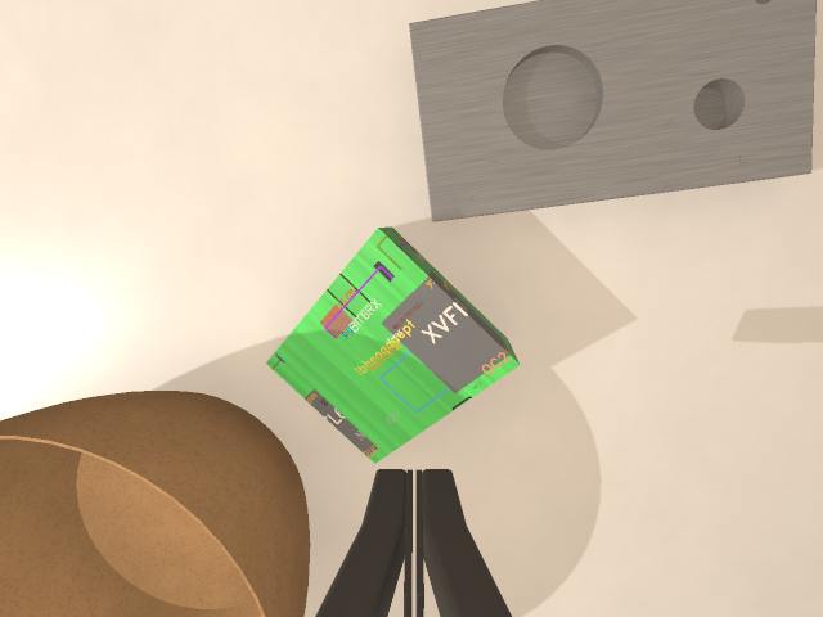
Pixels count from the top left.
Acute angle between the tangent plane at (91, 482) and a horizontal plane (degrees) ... 0
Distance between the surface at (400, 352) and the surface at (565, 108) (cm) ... 12
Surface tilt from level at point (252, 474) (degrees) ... 80
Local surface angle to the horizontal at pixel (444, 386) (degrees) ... 23
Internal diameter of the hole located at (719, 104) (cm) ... 2
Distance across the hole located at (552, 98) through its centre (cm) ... 4
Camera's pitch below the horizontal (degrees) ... 78
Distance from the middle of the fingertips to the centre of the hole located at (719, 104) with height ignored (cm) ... 16
